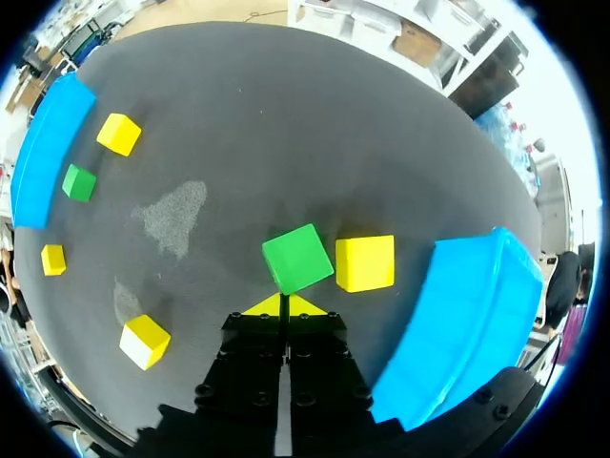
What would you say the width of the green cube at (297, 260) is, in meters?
roughly 0.029 m
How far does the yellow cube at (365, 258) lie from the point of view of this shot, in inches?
Somewhere near 4.0 in.
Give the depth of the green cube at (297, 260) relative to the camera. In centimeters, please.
It's about 10.1 cm away.
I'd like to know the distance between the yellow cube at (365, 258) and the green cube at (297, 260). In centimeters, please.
Roughly 3.7 cm in a straight line.
